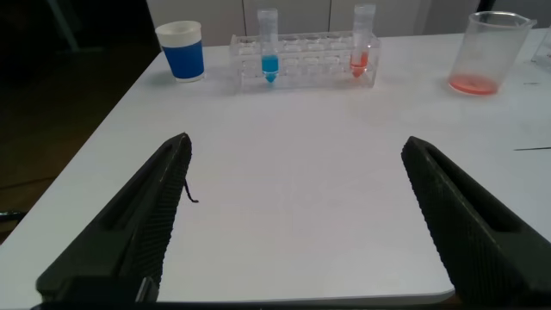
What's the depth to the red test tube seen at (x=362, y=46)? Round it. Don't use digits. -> Forty-four centimetres
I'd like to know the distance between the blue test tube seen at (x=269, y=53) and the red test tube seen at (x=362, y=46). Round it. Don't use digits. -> Fifteen centimetres
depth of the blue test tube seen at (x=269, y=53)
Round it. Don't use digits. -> Forty-five centimetres
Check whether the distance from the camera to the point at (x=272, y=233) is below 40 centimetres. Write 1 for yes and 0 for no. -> 1
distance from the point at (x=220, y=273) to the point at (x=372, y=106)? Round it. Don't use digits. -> Thirty-two centimetres
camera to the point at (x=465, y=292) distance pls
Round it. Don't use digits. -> Eight centimetres
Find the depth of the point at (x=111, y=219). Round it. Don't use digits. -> Eight centimetres
